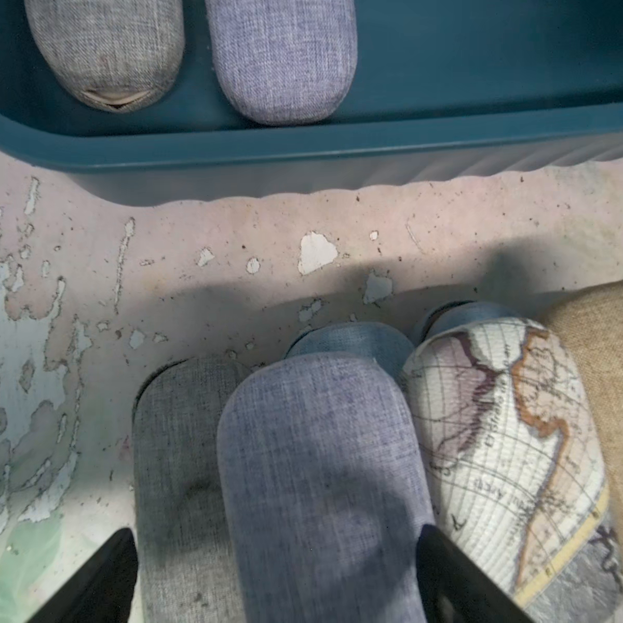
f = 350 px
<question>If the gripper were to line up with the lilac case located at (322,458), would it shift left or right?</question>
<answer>right</answer>
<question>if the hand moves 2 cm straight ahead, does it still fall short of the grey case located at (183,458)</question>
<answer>yes</answer>
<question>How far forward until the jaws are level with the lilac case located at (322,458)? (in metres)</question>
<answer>0.007</answer>
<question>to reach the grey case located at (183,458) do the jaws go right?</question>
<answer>no</answer>
